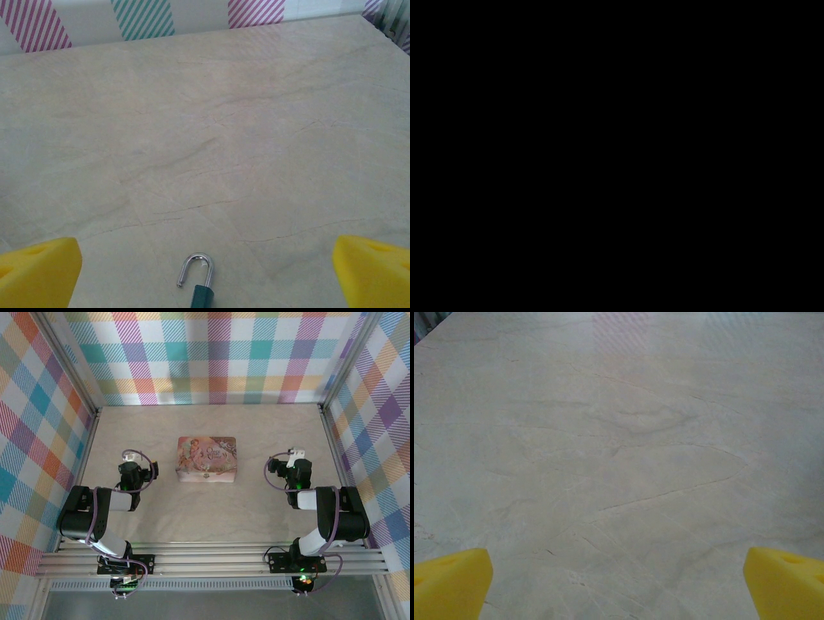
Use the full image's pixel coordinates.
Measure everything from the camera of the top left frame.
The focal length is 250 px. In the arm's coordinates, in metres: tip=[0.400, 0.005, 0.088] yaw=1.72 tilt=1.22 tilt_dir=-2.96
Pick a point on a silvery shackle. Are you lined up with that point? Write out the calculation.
Silvery shackle: at (209, 273)
Going straight down, the gripper lands at: (215, 294)
Gap right in the picture ~ -0.004 m
Gap up in the picture ~ 0.017 m
Picture right, in the arm's axes = (cos(yaw), sin(yaw)) = (cos(1.72), sin(1.72)) = (-0.149, 0.989)
Picture up, in the arm's axes = (-sin(yaw), cos(yaw)) = (-0.989, -0.149)
Move = gap right * picture right + gap up * picture up = -0.004 * (-0.149, 0.989) + 0.017 * (-0.989, -0.149) = (-0.016, -0.006) m
Target = tip + move = (0.400, 0.005) + (-0.016, -0.006) = (0.384, -0.001) m
Length of the move = sqrt((-0.016)**2 + (-0.006)**2) = 0.017 m
Lined up (within 0.02 m)? 0.017 < 0.02, so yes
